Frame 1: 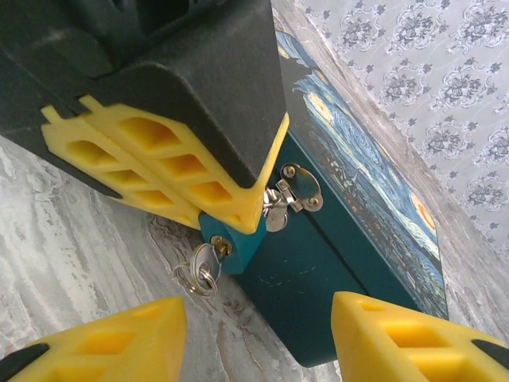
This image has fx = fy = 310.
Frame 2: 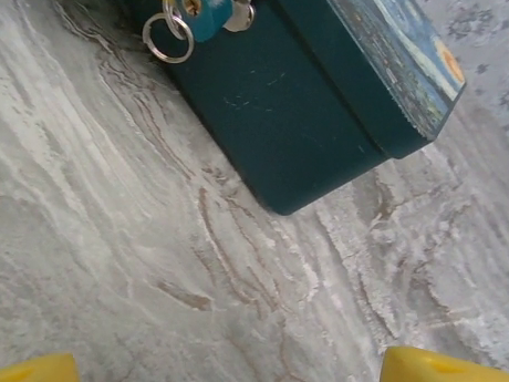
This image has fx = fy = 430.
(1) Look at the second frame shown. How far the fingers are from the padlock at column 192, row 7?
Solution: 10.6 cm
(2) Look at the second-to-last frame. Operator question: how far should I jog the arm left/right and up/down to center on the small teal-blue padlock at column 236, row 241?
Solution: left 0.7 cm, up 1.4 cm
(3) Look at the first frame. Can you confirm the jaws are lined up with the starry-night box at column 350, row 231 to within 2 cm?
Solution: no
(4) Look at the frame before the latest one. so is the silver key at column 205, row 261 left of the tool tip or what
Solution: yes
